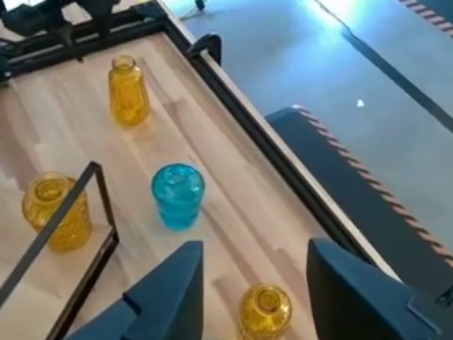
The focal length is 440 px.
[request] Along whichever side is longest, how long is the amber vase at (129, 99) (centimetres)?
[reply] 11.7 centimetres
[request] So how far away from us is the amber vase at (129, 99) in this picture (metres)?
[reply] 0.707 metres
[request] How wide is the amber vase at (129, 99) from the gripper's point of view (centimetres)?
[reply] 5.6 centimetres
